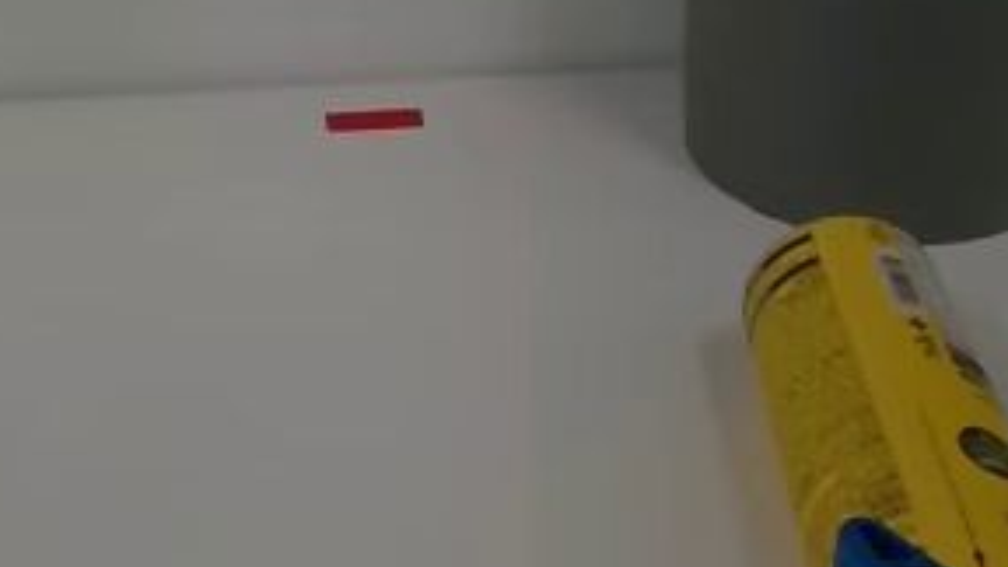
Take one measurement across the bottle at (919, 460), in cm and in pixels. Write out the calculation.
Real span ≈ 6.1 cm
Opposite edges: (796, 518), (1005, 420)
Span in pixels = √((1005 − 796)² + (518 − 420)²) = 231 px
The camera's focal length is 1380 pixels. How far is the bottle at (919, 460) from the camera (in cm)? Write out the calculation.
Depth = focal length × real span / span in pixels = 1380 × 6.1 / 231 = 36.4 cm
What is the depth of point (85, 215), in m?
0.596
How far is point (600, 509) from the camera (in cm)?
42.5
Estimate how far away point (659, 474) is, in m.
0.438
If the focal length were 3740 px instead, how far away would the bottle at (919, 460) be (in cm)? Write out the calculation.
Depth = focal length × real span / span in pixels = 3740 × 6.1 / 231 = 98.8 cm
